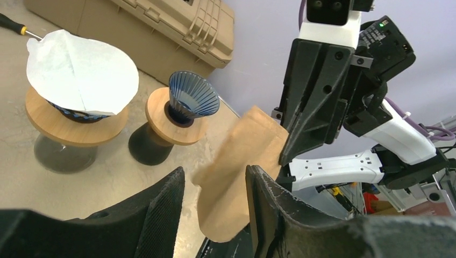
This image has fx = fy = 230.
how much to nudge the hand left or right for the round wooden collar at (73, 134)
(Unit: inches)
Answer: It comes to 7.6 in left.
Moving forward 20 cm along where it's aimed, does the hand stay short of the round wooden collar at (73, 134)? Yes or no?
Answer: no
